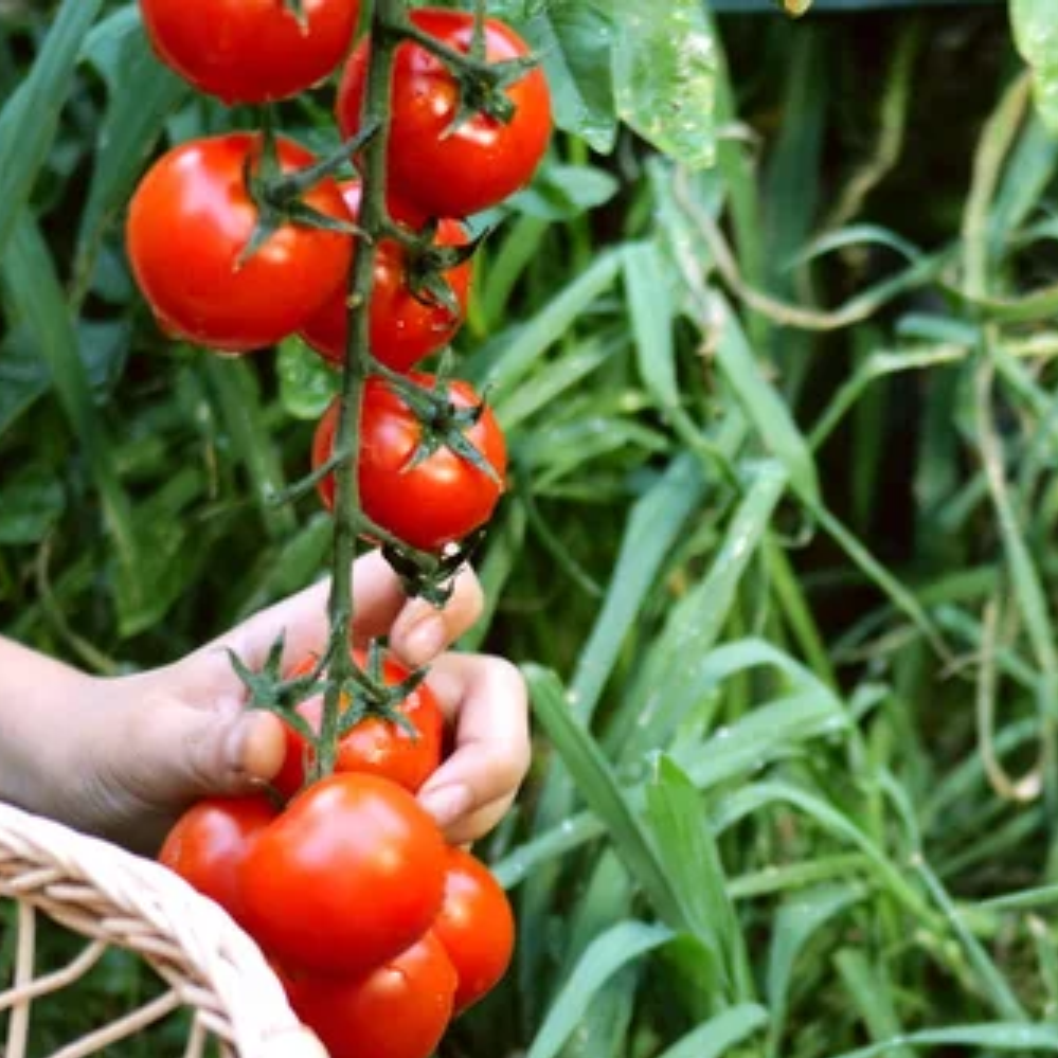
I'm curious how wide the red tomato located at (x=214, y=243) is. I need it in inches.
1.8 in

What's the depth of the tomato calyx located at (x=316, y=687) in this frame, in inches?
28.8 in

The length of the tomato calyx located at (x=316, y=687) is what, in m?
0.036 m

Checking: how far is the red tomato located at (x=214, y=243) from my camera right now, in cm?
69.0 cm

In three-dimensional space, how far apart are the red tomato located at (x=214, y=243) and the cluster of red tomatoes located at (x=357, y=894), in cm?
13.8 cm

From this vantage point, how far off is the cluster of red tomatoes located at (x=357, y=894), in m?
0.725 m

